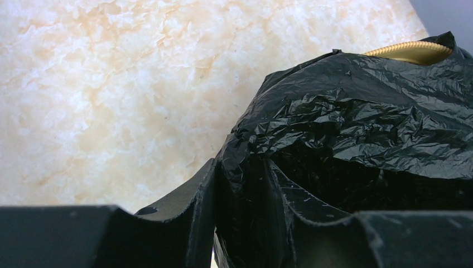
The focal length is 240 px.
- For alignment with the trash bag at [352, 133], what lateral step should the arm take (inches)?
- Approximately 2.7 in to the right.
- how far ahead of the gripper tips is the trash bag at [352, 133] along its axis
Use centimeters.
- Around 1.5 cm forward.
